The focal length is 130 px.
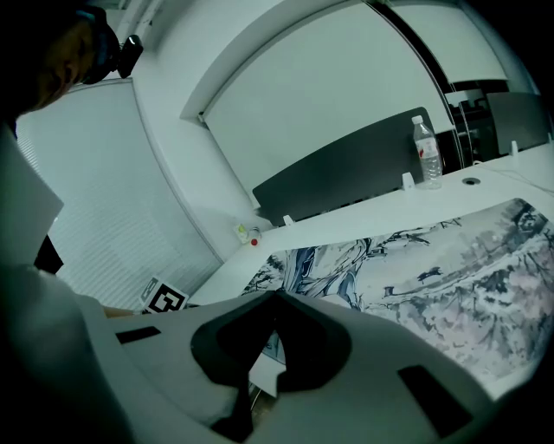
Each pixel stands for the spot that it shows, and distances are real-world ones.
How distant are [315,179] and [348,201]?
0.521 ft

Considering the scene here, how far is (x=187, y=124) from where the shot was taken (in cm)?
67.1

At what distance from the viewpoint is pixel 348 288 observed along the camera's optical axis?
0.206m

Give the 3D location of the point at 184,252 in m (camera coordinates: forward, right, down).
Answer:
(0.579, -0.470, 0.139)

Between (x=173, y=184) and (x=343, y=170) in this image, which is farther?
(x=173, y=184)

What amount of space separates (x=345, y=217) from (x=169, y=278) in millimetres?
807

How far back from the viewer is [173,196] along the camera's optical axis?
58.9 centimetres

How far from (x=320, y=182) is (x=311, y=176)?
45mm

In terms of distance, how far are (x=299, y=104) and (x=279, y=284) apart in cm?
76.1

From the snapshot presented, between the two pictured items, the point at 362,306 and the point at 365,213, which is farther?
the point at 365,213

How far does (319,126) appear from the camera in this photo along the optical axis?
513 mm

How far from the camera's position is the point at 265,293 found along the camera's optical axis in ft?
0.339

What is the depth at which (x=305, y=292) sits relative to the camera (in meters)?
0.250

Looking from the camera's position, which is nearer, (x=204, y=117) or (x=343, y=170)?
(x=343, y=170)

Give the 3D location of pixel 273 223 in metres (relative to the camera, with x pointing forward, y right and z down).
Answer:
(0.708, -0.022, -0.012)

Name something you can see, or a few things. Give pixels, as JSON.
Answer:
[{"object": "clear bottle", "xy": [427, 152]}]

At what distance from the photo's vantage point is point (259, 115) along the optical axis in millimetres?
592

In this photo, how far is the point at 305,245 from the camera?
0.414m
